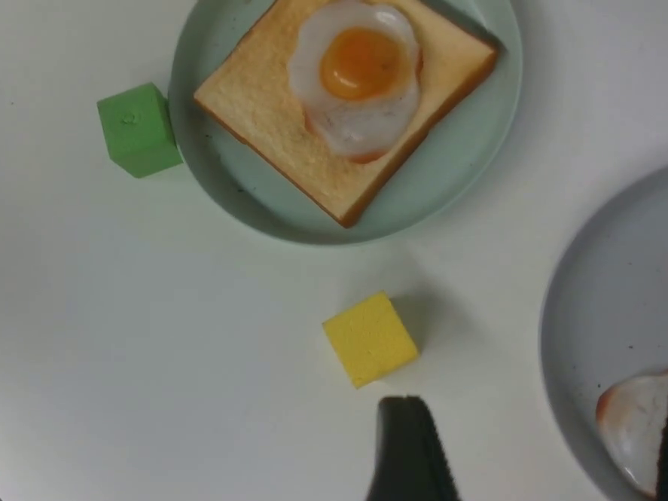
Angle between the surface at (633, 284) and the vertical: 89°
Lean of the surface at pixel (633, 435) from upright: 81°
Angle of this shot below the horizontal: 76°
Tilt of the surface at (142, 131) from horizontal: 0°
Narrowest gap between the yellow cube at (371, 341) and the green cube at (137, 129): 5.1 in
